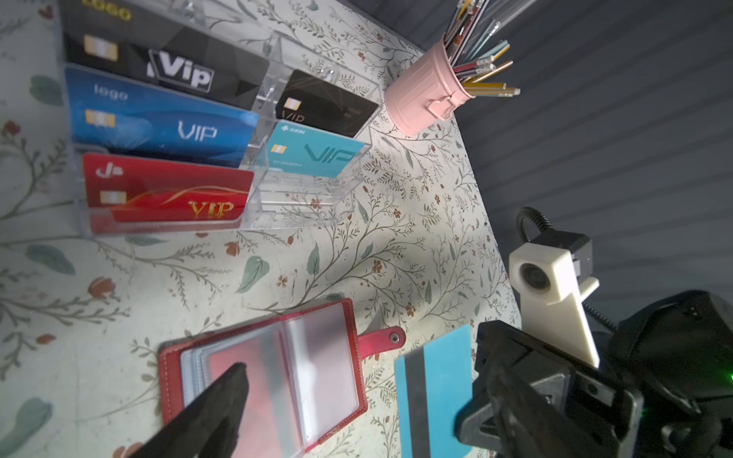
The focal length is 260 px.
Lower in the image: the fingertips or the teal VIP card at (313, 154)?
The fingertips are lower in the image.
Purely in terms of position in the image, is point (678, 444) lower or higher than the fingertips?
In the image, point (678, 444) appears lower than the fingertips.
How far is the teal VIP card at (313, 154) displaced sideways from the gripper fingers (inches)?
To line the gripper up with the teal VIP card at (313, 154), it needs to move 1.7in to the left.
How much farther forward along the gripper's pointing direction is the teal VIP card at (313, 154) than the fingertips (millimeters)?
Counting only the direction the gripper points, the teal VIP card at (313, 154) is ahead of the jaw tips by 170mm.
